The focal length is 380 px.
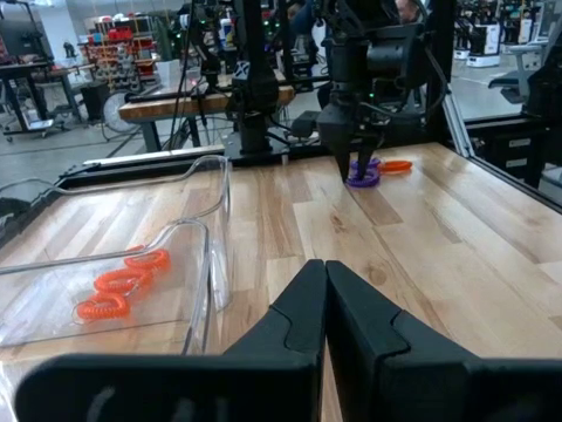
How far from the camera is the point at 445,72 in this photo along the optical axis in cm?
69.1

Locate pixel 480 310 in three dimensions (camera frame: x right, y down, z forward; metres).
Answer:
(0.170, 0.084, 0.313)

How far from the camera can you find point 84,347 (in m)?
0.33

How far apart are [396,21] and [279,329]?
521 millimetres

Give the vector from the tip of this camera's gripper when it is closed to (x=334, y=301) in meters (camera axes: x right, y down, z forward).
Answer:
(-0.002, 0.000, -0.023)

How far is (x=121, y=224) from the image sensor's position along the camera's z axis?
22.36 inches

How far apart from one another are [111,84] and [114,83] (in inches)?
1.26

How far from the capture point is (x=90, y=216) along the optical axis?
2.005 ft

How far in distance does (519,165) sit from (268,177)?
21.39 inches

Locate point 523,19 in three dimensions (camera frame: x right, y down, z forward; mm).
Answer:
(2138, -1686, 3235)

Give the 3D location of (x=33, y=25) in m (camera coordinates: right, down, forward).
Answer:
(-2.318, -1.739, 3.626)

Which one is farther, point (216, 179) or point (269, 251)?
point (216, 179)

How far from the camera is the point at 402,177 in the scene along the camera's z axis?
0.60m

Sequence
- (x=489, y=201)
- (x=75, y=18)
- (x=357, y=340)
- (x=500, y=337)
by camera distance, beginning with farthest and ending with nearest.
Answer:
(x=75, y=18) → (x=489, y=201) → (x=500, y=337) → (x=357, y=340)

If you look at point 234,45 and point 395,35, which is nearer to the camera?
point 395,35

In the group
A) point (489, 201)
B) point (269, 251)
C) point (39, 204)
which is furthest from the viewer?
point (39, 204)

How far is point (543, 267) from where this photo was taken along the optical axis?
1.162ft

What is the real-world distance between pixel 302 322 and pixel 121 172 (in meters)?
0.76

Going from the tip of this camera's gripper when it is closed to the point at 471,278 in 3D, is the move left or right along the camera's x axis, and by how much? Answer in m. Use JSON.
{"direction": "right", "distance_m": 0.168}

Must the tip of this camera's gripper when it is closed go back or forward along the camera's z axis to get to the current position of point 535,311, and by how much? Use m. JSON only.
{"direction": "forward", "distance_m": 0.195}

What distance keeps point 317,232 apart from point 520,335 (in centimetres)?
24.3

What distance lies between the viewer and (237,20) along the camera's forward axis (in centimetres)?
63.9

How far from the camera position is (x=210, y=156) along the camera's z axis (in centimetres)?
73.8

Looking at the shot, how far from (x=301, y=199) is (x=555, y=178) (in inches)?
102.58

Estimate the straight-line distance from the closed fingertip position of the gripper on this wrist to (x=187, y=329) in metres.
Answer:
0.26

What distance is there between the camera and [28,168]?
3.27m

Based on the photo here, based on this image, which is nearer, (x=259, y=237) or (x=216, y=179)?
(x=259, y=237)
